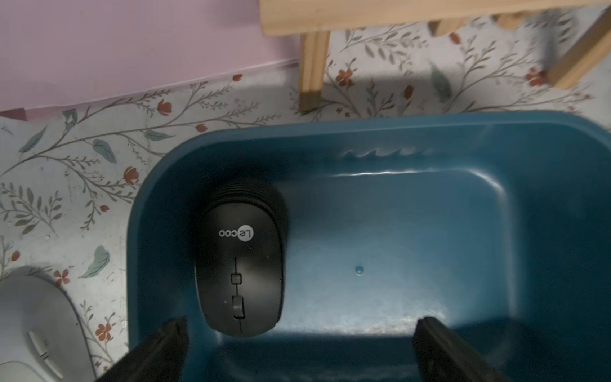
Depth to the spot at (29, 318), please.
5.9 inches.
The spot at (233, 342) is less than 4 inches from camera, true?
No.
Compute the depth of the spot at (307, 329) in camera coordinates.
6.8 inches.
